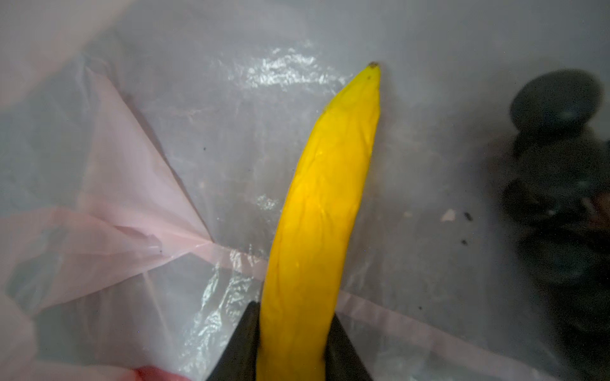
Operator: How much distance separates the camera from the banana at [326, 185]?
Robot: Around 2.9 inches
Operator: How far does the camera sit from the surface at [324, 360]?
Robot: Around 2.9 inches
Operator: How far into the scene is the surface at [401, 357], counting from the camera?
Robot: Around 3.6 inches
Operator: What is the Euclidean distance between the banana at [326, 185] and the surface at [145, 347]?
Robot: Around 4.7 inches
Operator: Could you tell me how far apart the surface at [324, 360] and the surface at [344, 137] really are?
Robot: Around 2.9 inches
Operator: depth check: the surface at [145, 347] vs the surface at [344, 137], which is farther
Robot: The surface at [145, 347]
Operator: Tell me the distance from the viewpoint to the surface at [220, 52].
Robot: Around 4.1 inches
